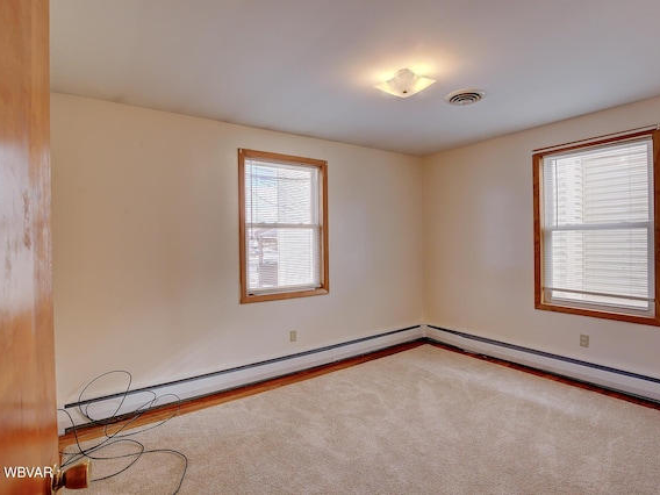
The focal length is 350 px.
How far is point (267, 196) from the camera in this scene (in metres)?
3.52

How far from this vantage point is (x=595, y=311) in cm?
314

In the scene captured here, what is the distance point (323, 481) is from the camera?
192 centimetres

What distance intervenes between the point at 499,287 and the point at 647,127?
6.31 feet

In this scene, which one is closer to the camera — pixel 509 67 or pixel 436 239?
pixel 509 67

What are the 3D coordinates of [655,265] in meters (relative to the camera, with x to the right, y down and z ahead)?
(2.62, 0.15, 2.79)

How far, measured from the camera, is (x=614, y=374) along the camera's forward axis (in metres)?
2.99

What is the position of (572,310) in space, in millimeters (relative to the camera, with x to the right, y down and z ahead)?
(2309, 604, 3307)

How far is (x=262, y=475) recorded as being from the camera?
1977mm

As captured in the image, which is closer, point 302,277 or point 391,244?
point 302,277

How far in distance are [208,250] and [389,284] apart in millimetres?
2348

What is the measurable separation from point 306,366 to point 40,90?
3386 mm

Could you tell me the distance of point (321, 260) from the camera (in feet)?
12.8

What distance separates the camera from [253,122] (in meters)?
3.25

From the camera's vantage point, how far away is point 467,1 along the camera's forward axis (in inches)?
64.8

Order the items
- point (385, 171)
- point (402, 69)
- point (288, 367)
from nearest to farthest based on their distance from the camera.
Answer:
1. point (402, 69)
2. point (288, 367)
3. point (385, 171)

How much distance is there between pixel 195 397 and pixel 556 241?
12.2 feet

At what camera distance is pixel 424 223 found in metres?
4.77

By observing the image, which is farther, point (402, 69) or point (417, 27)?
point (402, 69)

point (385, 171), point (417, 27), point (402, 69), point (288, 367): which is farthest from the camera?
point (385, 171)

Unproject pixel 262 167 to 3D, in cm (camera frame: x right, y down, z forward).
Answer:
(-69, -80, 349)

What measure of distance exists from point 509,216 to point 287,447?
318cm

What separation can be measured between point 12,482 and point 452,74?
274 cm
